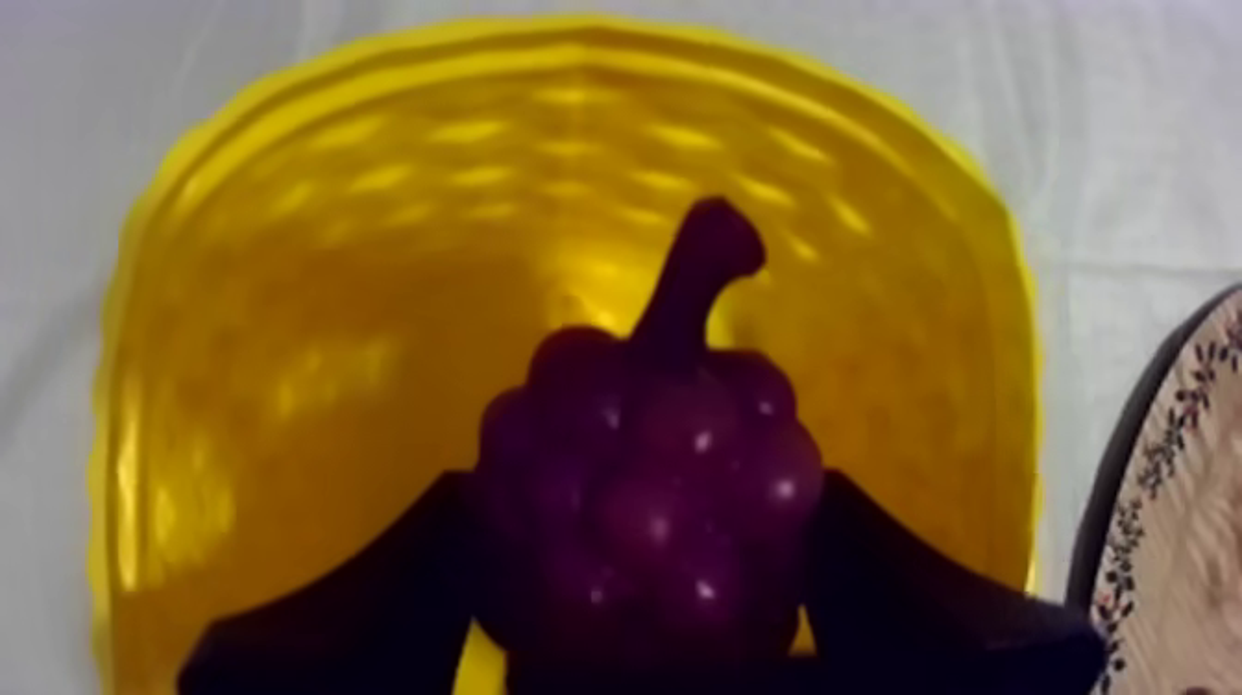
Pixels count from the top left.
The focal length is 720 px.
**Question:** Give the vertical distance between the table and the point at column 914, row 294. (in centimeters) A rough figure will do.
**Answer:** 8 cm

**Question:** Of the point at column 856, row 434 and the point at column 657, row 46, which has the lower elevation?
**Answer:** The point at column 856, row 434

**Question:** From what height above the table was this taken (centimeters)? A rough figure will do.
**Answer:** 23 cm

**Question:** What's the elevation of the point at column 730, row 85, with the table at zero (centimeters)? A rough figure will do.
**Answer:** 10 cm

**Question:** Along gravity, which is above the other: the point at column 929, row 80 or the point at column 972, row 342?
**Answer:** The point at column 972, row 342

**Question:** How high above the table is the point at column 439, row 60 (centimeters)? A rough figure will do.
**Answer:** 11 cm

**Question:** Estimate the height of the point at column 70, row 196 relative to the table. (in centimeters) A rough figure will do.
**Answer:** 0 cm

